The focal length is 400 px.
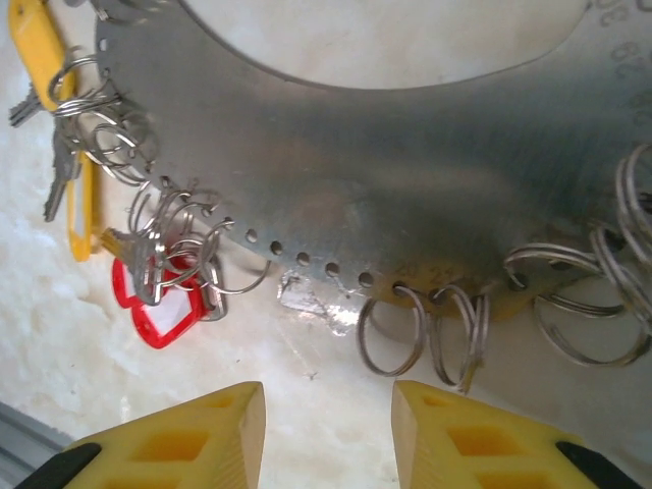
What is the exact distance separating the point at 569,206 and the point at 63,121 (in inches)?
7.12

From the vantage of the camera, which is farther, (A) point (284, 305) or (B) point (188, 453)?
(A) point (284, 305)

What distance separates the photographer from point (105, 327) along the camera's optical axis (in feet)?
0.585

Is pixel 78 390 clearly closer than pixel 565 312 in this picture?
No

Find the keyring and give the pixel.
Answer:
(419, 322)

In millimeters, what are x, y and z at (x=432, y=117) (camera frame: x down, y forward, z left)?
(-30, 92, -25)

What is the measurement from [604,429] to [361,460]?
67 millimetres

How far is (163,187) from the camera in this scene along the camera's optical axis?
141mm

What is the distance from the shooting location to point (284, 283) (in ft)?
0.404

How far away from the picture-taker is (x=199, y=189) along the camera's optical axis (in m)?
0.133

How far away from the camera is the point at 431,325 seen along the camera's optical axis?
4.01 inches

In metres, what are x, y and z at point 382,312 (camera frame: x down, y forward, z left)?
(0.017, 0.109, -0.015)

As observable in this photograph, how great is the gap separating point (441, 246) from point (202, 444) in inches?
2.60

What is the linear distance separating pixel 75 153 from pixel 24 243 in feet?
0.242

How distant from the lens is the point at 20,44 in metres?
0.157

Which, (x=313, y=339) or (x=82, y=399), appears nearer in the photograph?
(x=313, y=339)

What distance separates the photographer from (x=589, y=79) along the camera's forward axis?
77 mm

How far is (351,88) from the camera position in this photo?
0.101 m
